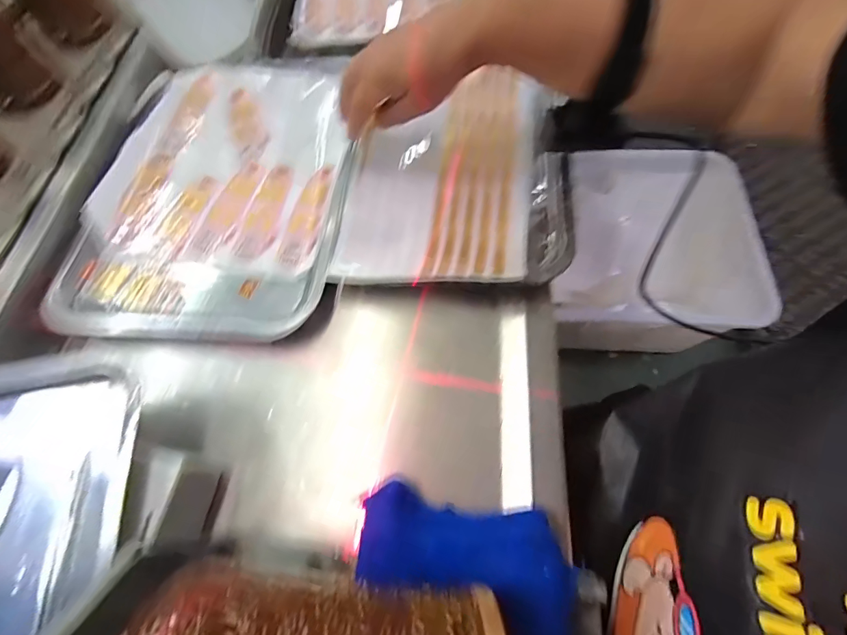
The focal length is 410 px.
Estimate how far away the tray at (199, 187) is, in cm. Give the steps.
Endpoints: (46, 326), (337, 78)
Real size ≈ 40.0 cm
Size in pixels = sqrt((337 - 46)^2 + (326 - 78)^2) = 382 px
Distance from the camera = focal length * real size / size in pixels = 410 * 40.0 / 382 = 42.9 cm
